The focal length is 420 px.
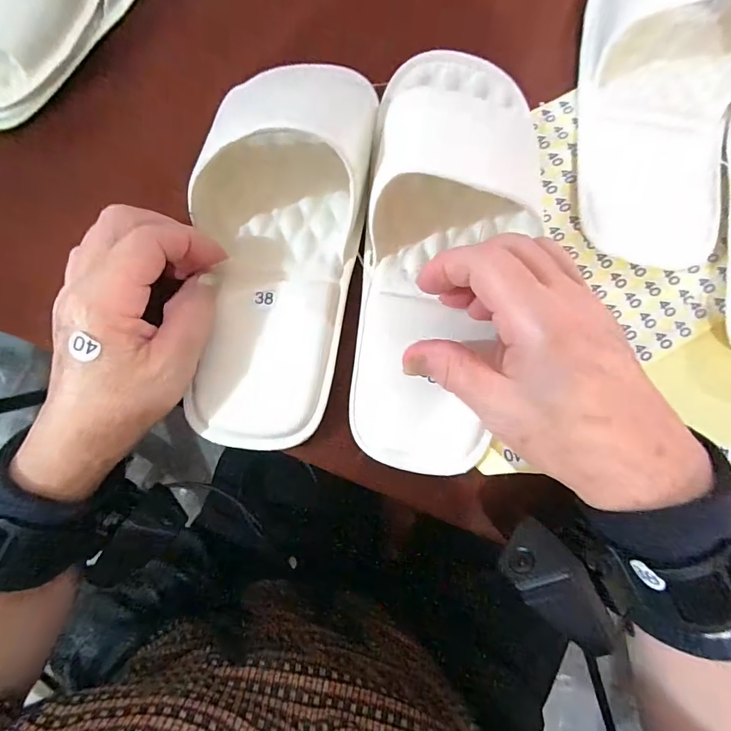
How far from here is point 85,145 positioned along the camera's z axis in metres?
0.284

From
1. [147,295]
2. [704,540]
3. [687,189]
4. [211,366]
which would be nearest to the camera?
[704,540]

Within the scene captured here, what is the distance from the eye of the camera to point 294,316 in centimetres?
22.3

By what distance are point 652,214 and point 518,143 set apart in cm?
8.9

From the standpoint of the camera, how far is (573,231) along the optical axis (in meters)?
0.250

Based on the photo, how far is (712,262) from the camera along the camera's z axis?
24.6cm

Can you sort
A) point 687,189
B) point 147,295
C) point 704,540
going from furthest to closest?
point 687,189, point 147,295, point 704,540

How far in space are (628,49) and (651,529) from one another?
0.282 meters

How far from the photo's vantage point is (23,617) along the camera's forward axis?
23.7 centimetres

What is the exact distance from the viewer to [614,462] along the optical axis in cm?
15.6

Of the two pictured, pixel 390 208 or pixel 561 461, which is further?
pixel 390 208

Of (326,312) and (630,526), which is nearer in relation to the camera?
(630,526)

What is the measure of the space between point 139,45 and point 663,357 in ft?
1.266

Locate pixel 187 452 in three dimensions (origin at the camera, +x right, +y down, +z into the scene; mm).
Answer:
(-169, 83, 400)

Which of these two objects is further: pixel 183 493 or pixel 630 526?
pixel 183 493

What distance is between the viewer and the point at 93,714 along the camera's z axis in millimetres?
210

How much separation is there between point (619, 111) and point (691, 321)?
0.446ft

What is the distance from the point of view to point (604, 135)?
0.842 ft

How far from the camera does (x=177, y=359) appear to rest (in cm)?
20.5

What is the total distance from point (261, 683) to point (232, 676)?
0.018 metres

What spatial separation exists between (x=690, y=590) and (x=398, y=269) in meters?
0.189

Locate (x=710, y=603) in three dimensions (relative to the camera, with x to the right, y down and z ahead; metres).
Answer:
(0.130, 0.090, 0.160)

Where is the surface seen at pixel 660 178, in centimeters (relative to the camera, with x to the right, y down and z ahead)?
(17.5, -11.1, 25.1)
